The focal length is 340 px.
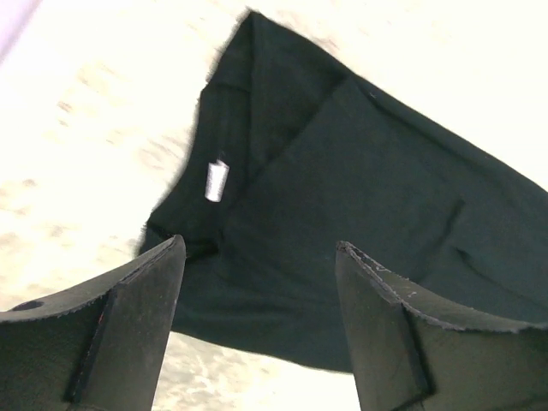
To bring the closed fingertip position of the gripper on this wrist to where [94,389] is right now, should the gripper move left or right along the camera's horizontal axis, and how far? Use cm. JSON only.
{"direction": "left", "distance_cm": 3.5}

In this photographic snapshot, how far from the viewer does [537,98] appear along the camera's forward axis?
0.355 m

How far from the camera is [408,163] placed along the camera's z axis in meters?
0.333

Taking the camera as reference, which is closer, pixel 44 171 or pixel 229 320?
pixel 44 171

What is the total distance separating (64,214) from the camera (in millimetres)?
274

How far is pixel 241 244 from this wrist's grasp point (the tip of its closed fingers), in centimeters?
16.7

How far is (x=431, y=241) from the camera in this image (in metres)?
0.361

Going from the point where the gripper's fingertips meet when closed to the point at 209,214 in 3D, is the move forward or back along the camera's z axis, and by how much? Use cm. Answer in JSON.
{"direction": "forward", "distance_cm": 15.0}

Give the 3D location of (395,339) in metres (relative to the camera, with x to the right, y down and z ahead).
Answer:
(0.028, 0.030, 0.076)

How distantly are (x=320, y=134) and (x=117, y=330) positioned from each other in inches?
9.97

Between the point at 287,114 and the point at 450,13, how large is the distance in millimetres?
184

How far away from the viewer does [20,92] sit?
0.247m

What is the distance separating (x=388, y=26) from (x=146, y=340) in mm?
316

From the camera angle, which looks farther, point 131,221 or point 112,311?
point 131,221

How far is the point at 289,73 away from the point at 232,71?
49mm

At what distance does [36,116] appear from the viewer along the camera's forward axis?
0.829 feet

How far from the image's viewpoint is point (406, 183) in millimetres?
337

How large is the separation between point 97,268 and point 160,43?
0.641 ft

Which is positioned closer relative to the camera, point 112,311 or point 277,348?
point 112,311

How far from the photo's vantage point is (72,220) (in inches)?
10.88

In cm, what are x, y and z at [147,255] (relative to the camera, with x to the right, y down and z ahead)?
(-4.5, 1.7, 12.0)

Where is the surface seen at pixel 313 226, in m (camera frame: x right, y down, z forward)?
(0.040, 0.018, 0.326)

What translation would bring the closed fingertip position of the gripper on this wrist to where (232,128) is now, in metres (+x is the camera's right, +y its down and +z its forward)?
(-0.028, -0.085, 0.136)

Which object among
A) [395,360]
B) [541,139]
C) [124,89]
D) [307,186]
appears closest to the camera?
[395,360]

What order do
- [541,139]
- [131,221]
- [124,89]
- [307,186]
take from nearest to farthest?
[124,89] → [131,221] → [307,186] → [541,139]

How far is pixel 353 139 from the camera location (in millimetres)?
312

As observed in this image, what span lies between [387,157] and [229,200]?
0.518 feet
